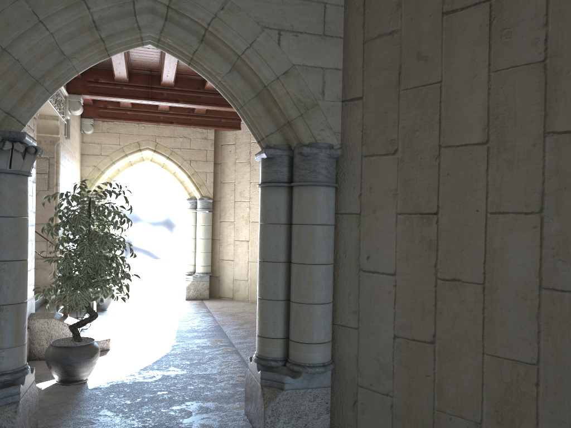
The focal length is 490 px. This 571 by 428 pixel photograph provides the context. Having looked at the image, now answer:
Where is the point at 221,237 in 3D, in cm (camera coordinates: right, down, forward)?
(-112, 1, 870)

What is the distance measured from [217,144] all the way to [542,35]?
699 cm

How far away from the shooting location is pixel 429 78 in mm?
2591

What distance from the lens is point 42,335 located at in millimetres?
4524

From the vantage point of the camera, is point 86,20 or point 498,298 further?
point 86,20

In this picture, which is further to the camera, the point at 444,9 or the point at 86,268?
the point at 86,268

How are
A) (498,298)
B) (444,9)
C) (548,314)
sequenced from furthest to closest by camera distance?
1. (444,9)
2. (498,298)
3. (548,314)

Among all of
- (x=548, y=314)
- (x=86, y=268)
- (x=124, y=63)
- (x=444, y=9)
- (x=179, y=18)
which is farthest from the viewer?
(x=124, y=63)

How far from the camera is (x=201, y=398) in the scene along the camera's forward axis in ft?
11.9

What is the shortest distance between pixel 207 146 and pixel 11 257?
6095mm

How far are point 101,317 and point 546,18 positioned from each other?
5546mm

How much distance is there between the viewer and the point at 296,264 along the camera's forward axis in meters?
2.92

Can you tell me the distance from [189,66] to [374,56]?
108 cm

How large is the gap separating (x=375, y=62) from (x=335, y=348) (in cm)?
171

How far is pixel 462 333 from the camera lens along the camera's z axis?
96.7 inches

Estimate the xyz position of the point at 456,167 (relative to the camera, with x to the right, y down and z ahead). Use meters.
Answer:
(0.86, -0.35, 2.48)

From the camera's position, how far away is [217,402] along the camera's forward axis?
354 cm

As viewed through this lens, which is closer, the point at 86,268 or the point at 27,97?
the point at 27,97

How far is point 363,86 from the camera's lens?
290 cm

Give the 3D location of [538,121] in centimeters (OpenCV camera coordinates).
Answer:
(113, -51, 221)

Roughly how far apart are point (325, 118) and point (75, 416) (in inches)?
98.0

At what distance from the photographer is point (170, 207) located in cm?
1015

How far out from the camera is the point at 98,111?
7.86 metres
